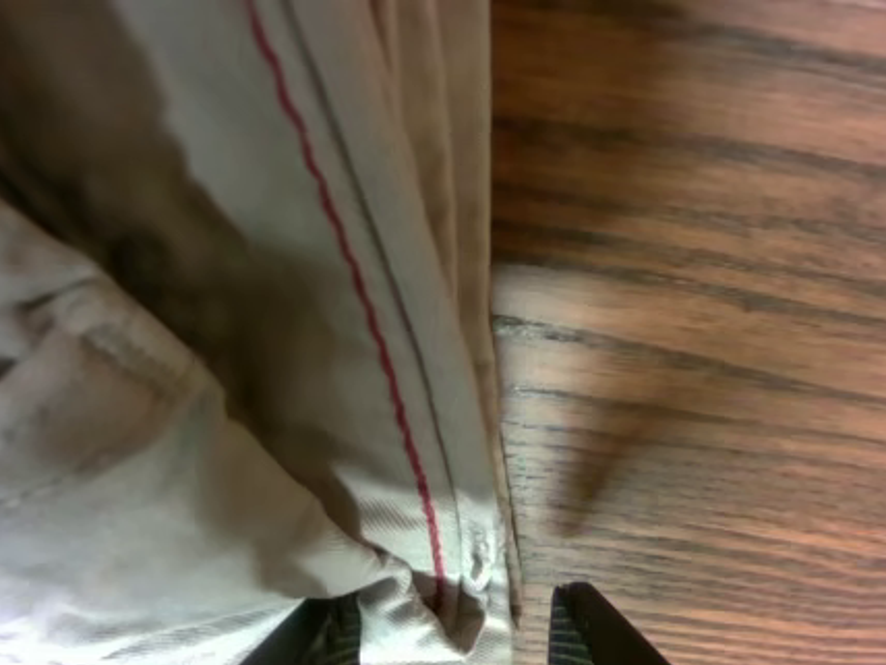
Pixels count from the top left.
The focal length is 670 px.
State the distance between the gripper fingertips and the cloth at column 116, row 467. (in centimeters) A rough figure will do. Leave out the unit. 5
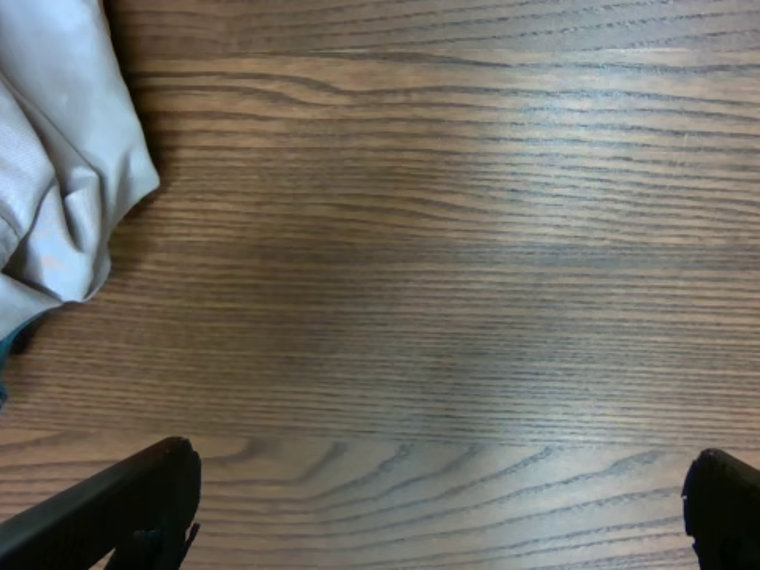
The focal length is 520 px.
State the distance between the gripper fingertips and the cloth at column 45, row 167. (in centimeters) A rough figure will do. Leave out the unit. 15
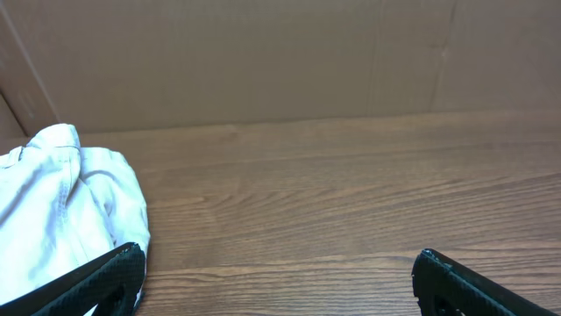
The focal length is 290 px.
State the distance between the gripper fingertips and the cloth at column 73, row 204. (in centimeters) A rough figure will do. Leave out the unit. 28
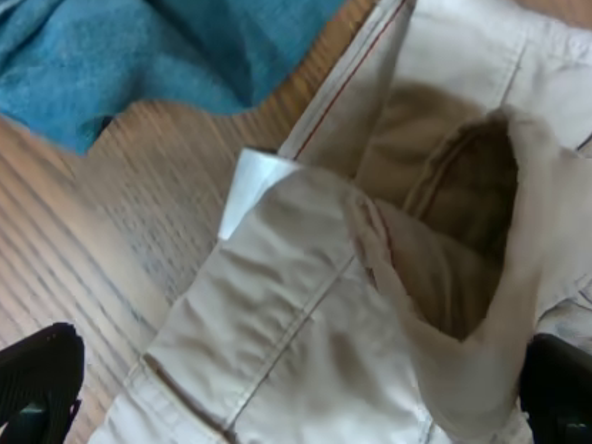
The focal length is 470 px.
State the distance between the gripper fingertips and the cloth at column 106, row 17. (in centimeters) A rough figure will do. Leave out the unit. 11
